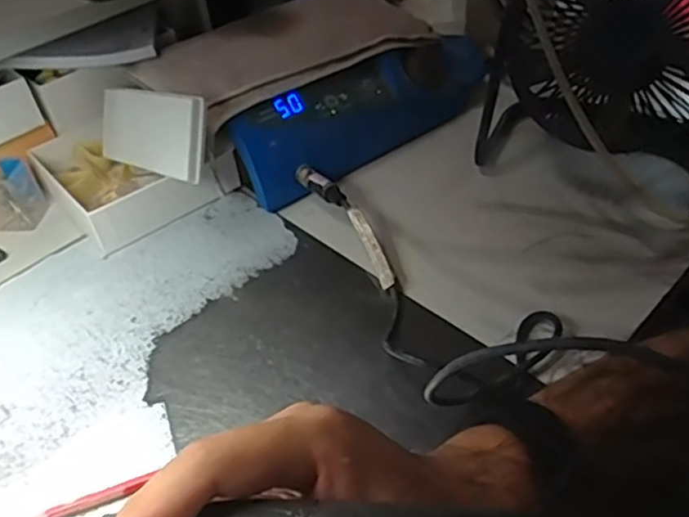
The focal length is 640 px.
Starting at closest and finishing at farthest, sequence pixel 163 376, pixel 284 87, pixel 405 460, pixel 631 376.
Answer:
pixel 405 460
pixel 631 376
pixel 163 376
pixel 284 87

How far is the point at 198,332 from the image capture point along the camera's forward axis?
1.424ft

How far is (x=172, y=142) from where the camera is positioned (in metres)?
0.47

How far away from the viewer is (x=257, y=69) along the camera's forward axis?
1.691 ft

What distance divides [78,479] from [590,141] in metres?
0.40

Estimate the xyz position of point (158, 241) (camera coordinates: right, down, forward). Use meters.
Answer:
(-0.144, -0.012, 0.504)

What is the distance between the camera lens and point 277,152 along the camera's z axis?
0.51 meters

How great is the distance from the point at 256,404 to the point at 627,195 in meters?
0.32

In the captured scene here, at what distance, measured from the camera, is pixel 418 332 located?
1.384 feet

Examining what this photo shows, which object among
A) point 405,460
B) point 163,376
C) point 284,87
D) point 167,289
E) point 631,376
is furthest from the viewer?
point 284,87

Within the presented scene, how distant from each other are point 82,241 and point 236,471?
1.197 feet

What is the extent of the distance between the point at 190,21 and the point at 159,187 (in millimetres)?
221

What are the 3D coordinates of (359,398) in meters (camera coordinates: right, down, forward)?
(0.009, 0.085, 0.388)

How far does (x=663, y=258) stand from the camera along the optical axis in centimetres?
48.4

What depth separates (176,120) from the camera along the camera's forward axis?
1.516 feet

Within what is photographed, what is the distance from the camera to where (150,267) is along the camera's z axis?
48.3cm

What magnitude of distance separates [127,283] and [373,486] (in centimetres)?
31.3

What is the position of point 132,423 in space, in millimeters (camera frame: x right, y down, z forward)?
(-126, 99, 386)

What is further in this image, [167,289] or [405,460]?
[167,289]

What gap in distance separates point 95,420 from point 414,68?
1.280 feet

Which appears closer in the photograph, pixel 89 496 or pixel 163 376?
pixel 89 496

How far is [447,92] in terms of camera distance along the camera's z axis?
605 millimetres
